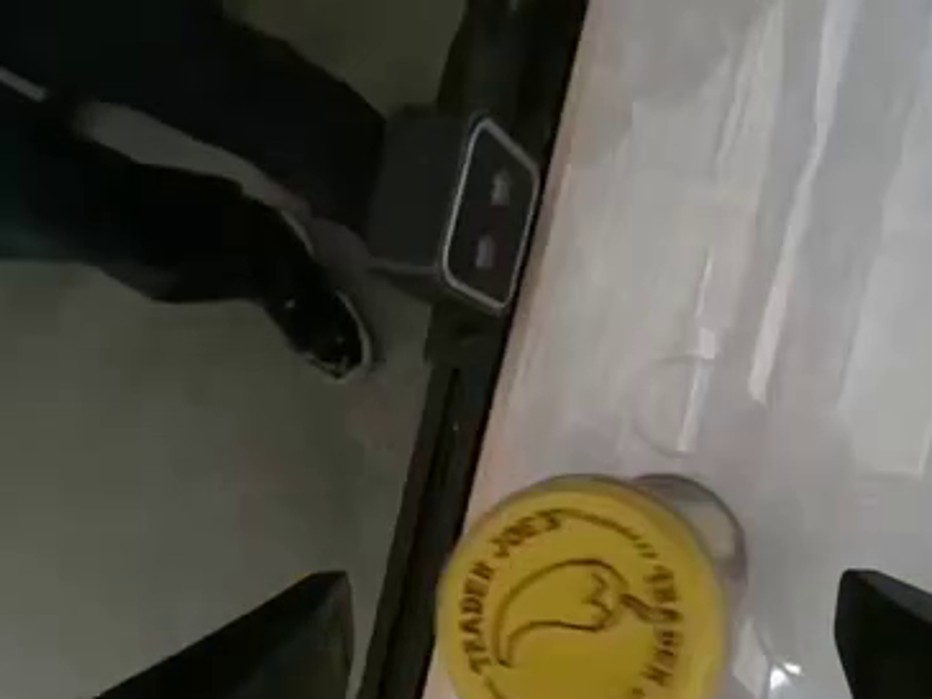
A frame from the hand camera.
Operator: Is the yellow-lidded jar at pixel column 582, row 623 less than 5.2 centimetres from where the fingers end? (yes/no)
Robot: Yes.
